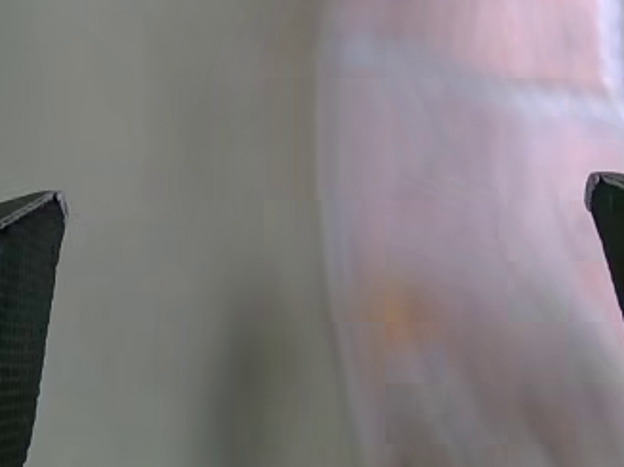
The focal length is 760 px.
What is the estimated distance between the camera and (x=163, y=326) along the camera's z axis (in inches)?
7.15

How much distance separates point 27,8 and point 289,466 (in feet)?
0.535

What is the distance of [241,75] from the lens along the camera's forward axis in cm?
23.6

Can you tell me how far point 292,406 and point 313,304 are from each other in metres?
0.028

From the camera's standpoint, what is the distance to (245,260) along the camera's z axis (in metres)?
0.198

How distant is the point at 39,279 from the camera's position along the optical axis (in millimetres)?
91

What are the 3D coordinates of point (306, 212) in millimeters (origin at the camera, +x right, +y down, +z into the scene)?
(-2, -6, 210)

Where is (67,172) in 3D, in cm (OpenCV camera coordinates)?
(-6.6, -1.7, 20.0)

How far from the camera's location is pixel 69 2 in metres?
0.239

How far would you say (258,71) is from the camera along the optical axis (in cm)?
23.8

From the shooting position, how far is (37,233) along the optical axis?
9.1cm

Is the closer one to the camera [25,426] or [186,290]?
[25,426]

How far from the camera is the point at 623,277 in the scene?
9.9 cm

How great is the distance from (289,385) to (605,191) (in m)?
0.099

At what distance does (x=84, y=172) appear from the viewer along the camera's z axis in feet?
0.661

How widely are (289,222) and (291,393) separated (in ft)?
0.161

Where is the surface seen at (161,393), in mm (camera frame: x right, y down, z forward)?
(-34, 36, 172)
